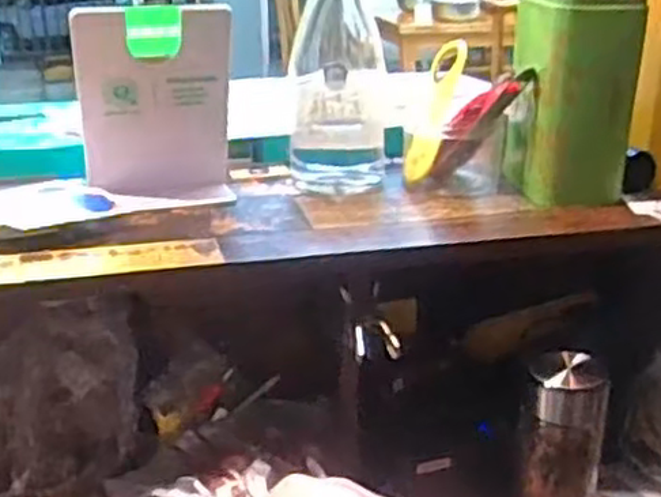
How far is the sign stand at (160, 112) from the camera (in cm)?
67.6
